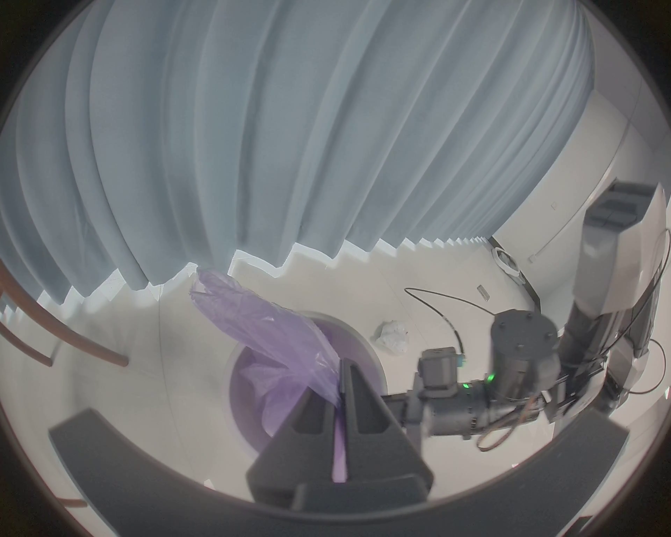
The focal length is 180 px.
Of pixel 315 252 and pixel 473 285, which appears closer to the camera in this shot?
pixel 315 252

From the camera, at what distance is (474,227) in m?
1.320

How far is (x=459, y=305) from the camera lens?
83.8 centimetres

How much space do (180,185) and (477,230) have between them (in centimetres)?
203.9

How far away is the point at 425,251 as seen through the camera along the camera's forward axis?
104.0cm

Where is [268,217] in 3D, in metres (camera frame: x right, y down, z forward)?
(-0.171, -0.135, 0.447)

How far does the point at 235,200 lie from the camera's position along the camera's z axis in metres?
0.420

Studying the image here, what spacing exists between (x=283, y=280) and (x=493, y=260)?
6.965 ft

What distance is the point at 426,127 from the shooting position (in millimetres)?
405

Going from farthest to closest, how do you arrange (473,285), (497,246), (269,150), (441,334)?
(497,246)
(473,285)
(441,334)
(269,150)

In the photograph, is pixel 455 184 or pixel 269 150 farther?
pixel 455 184

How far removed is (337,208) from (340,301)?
303mm

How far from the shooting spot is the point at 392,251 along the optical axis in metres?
0.906

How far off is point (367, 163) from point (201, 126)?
37.5cm

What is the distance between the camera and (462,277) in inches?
40.63

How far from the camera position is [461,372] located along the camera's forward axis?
1.891 ft

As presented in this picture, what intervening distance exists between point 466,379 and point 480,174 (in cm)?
95.6

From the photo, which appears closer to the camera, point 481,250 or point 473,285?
point 473,285

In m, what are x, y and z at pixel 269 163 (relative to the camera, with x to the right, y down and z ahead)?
(-0.142, -0.229, 0.347)

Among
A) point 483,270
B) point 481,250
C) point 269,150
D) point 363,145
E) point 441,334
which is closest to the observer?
point 269,150

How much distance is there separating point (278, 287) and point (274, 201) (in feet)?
0.883

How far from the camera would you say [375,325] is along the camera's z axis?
59.4 cm

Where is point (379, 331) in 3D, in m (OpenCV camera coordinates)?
(0.152, 0.212, 0.583)
